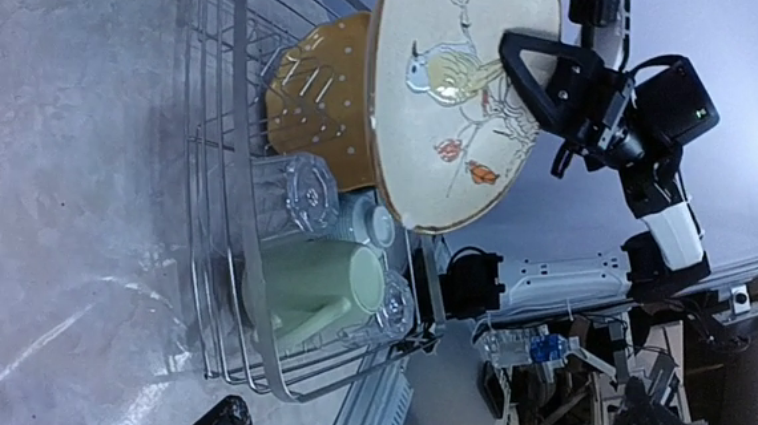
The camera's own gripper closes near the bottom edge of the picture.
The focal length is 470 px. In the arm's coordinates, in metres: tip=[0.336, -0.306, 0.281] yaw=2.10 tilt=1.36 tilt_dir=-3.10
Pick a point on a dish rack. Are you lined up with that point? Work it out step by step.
Dish rack: pixel (240, 43)
Where the gripper would land if lowered vertically: (19, 386)
Gap right in the picture ≈ 0.030 m
Gap up in the picture ≈ 0.255 m
Picture right, in the arm's axes = (cos(yaw), sin(yaw)) = (cos(2.10), sin(2.10)) = (-0.505, 0.863)
Picture up, in the arm's axes = (-sin(yaw), cos(yaw)) = (-0.863, -0.505)
Move = gap right × picture right + gap up × picture up = 0.030 × (-0.505, 0.863) + 0.255 × (-0.863, -0.505) = (-0.235, -0.103) m
New position = tip + move = (0.336, -0.306) + (-0.235, -0.103) = (0.101, -0.409) m
Distance to move = √((-0.235)² + (-0.103)²) = 0.257 m
Lined up (within 0.02 m)? 0.257 ≥ 0.02, so no
